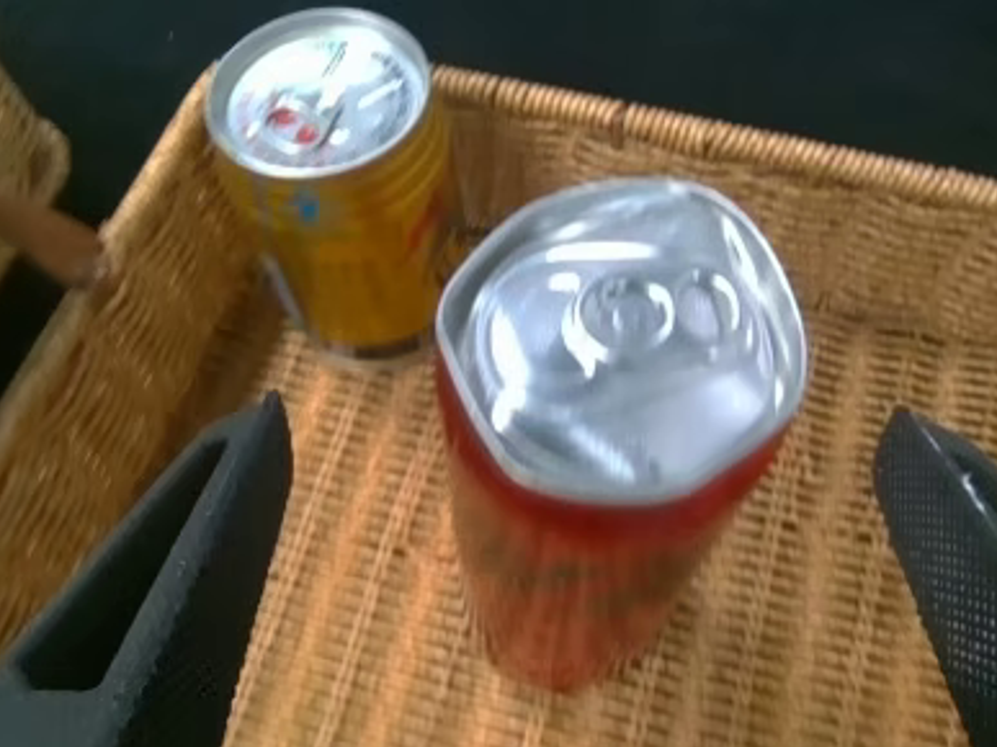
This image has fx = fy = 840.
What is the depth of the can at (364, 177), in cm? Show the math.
Physical size ≈ 5.9 cm
Edges: (247, 217), (450, 149)
Size in pixels = √((450 - 247)² + (217 - 149)²) = 214 px
Depth = focal length × physical size / size in pixels = 840 × 5.9 / 214 = 23.2 cm
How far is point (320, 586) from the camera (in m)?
0.26
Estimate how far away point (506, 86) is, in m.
0.26
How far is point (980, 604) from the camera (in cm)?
9.7
